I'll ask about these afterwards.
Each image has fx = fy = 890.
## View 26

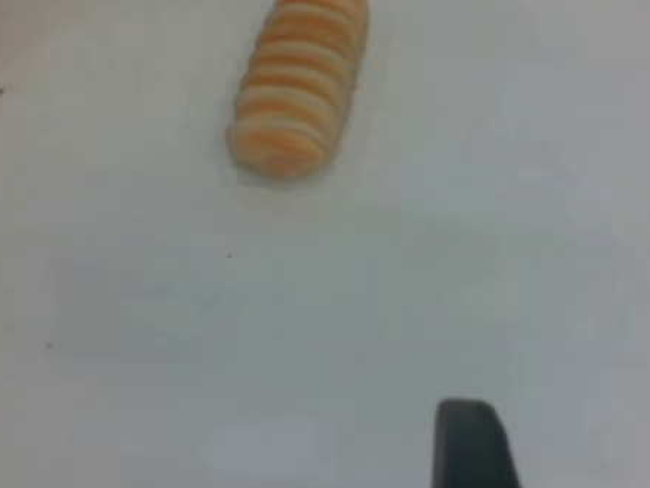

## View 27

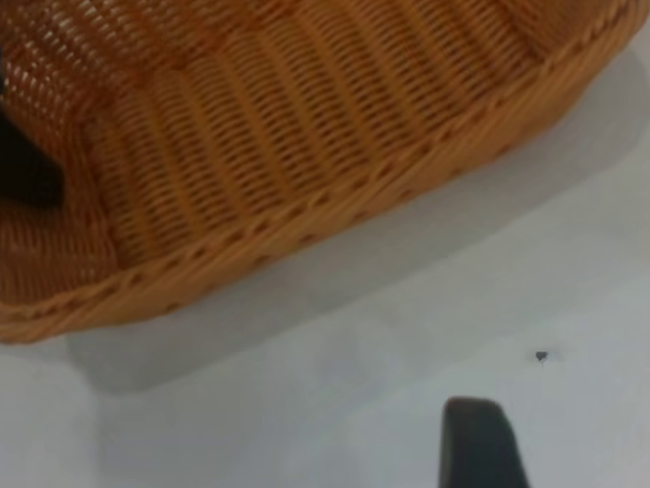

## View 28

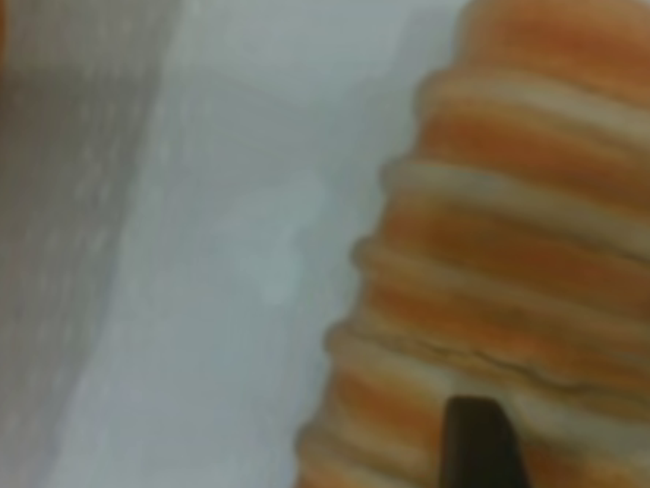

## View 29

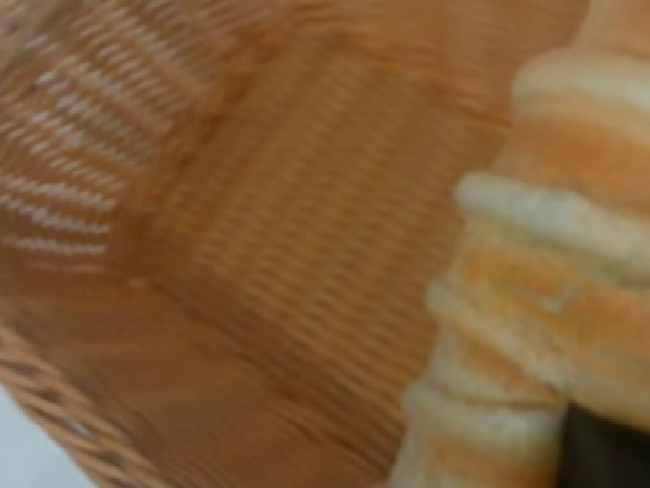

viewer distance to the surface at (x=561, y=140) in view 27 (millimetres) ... 397
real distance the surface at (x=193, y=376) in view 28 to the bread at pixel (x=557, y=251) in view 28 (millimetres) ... 78
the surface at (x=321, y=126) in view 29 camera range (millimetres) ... 340
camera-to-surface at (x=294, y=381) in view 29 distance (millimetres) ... 314
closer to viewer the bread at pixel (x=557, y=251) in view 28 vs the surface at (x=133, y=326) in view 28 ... bread at pixel (x=557, y=251) in view 28
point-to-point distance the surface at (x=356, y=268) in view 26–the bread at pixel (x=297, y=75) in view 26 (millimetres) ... 114
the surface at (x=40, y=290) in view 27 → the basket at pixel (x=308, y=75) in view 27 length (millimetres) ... 163
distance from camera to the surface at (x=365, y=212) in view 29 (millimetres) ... 325
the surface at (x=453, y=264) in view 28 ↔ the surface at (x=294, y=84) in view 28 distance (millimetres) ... 61
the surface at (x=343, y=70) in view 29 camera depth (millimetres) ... 345
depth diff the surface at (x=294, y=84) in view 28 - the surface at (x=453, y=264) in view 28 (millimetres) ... 41
